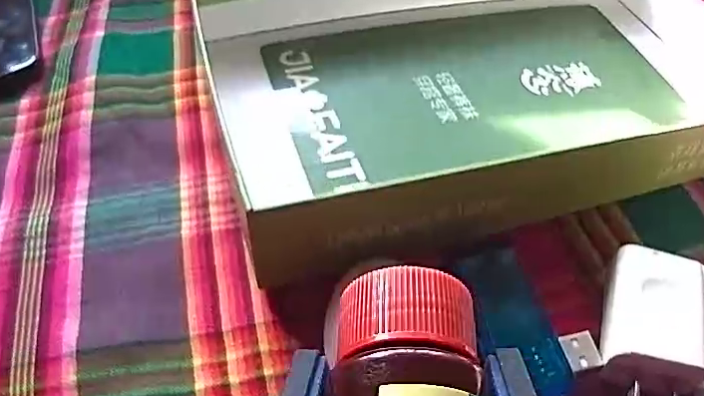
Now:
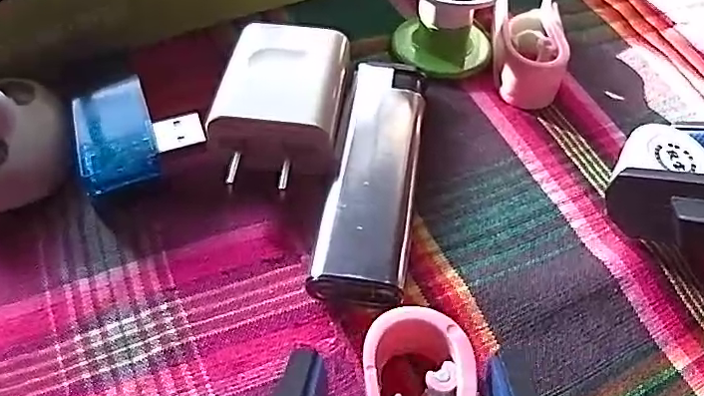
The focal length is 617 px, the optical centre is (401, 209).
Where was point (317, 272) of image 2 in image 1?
out of view
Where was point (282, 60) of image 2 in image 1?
[659, 289]
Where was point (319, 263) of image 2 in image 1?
out of view
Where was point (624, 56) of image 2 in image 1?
out of view
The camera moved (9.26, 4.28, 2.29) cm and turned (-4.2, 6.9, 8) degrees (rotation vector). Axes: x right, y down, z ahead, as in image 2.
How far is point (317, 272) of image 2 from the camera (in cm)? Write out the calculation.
In image 1: out of view, so can't triangulate
Depth by eye ~ 13.3 cm
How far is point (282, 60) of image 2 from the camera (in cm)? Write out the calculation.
In image 1: (659, 289)
Lens distortion: too large to triangulate
Depth by eye ~ 15.9 cm
